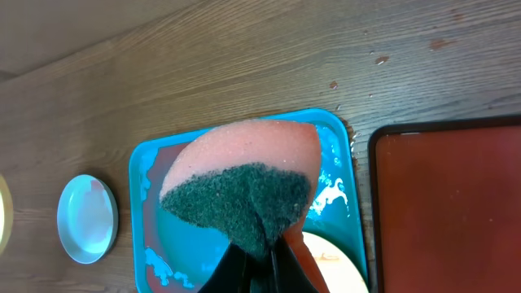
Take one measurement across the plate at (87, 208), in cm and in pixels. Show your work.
Physical size ≈ 18.6 cm
Edges: (87, 175), (87, 263)
Size in pixels = 263 - 175 = 88 px
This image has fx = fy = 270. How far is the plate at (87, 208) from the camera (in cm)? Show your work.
Distance = focal length × physical size / size in pixels = 270 × 18.6 / 88 = 57.1 cm
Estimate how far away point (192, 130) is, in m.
0.48
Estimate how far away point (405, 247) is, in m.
0.33
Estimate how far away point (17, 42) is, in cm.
60.8
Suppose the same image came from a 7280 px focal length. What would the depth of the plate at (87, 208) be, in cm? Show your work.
Distance = focal length × physical size / size in pixels = 7280 × 18.6 / 88 = 1538.7 cm
